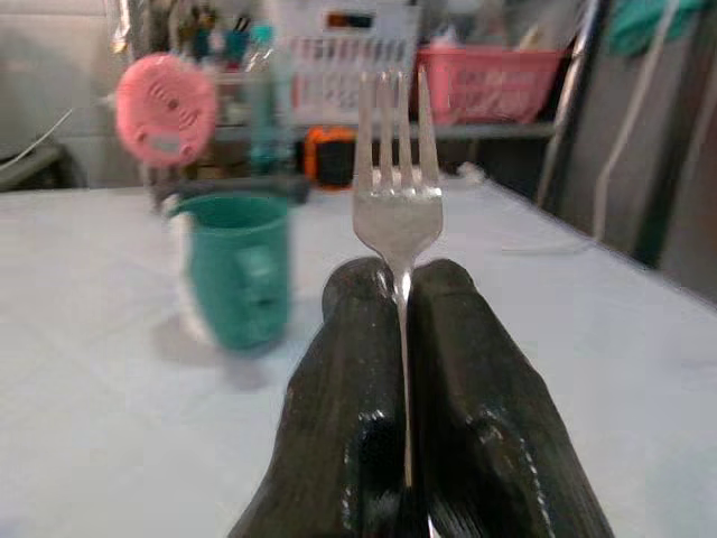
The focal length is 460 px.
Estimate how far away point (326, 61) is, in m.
0.680
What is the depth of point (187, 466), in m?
0.226
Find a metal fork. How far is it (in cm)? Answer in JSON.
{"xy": [397, 202], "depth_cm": 11.6}
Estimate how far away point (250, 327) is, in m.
0.283
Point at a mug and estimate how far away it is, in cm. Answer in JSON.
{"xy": [235, 234], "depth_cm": 26.2}
